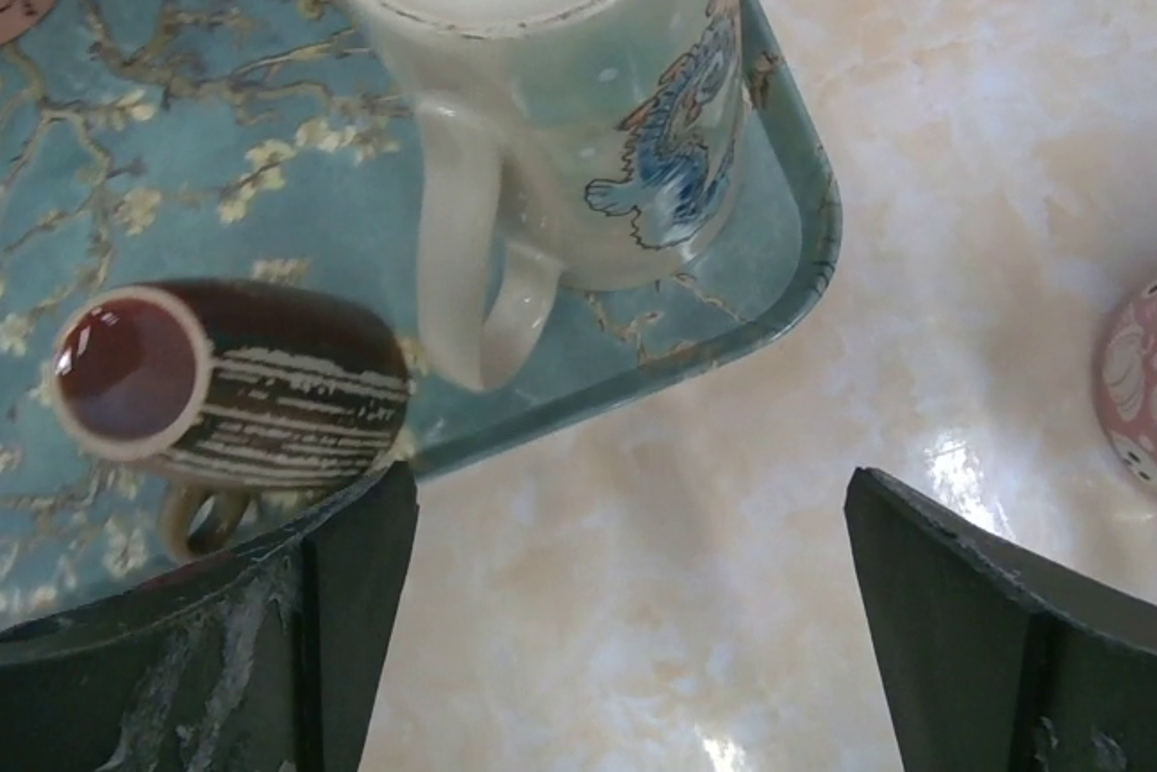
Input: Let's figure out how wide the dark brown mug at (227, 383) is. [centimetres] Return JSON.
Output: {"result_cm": 9.1}
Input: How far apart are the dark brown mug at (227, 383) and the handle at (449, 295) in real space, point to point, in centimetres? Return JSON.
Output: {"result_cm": 5.7}
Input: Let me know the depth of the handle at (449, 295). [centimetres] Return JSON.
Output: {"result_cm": 18.2}
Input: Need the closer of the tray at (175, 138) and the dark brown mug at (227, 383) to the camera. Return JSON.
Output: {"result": "dark brown mug"}
